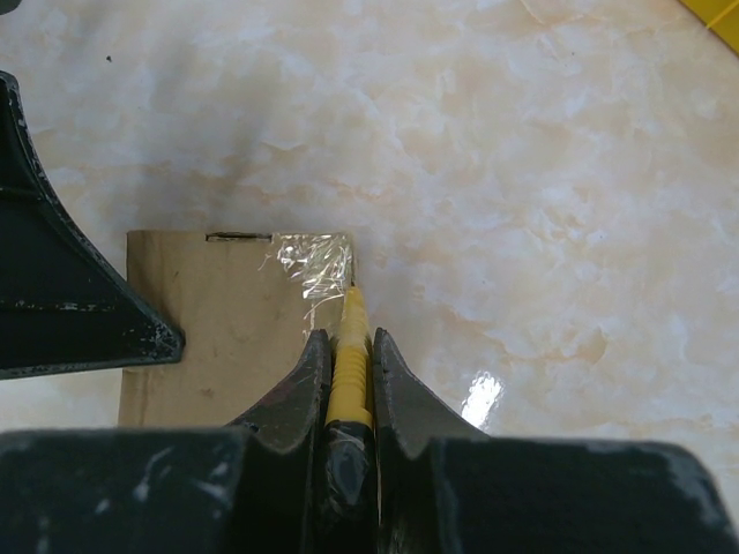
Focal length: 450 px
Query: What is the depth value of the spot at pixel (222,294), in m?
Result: 0.204 metres
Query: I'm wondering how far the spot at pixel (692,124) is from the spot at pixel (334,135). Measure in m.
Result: 0.221 metres
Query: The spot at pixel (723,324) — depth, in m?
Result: 0.267 metres
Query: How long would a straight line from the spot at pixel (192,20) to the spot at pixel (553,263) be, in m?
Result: 0.263 metres
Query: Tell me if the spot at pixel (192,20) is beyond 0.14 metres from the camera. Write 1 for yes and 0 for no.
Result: 1
